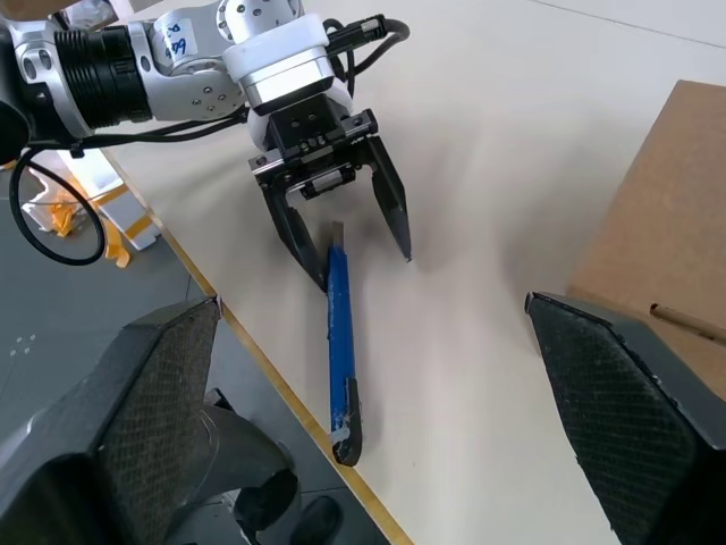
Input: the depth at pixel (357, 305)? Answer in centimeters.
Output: Roughly 24.7 cm.
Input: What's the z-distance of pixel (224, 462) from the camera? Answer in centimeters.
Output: Close to 45.1 cm.
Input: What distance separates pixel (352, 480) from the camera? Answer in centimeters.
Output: 19.4 cm.
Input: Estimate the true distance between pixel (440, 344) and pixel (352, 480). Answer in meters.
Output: Best guess: 0.076 m.
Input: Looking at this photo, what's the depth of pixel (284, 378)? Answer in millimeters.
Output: Approximately 230 mm.
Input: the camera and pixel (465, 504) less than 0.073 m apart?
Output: no
